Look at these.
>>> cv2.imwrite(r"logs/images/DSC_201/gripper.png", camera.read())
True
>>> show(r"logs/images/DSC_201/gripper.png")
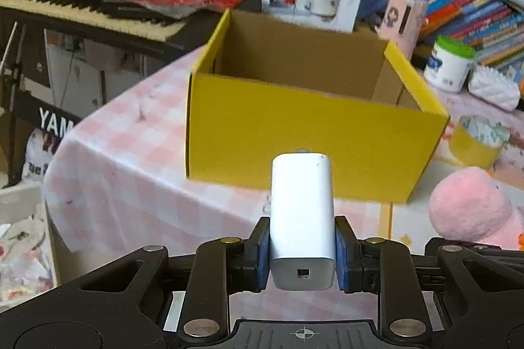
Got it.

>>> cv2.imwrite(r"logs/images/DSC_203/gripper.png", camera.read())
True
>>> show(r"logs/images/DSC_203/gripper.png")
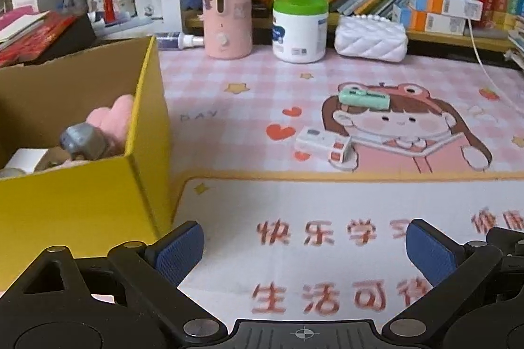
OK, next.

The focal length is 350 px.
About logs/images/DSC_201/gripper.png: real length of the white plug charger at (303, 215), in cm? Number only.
5.8

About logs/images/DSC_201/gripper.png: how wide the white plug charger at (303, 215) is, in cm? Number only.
2.4

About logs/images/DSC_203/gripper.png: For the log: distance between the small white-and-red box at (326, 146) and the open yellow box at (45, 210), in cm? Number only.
27.0

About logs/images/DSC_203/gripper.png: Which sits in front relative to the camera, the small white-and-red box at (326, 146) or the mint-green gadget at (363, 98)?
small white-and-red box

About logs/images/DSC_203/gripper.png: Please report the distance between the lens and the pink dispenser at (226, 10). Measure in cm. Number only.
53.1

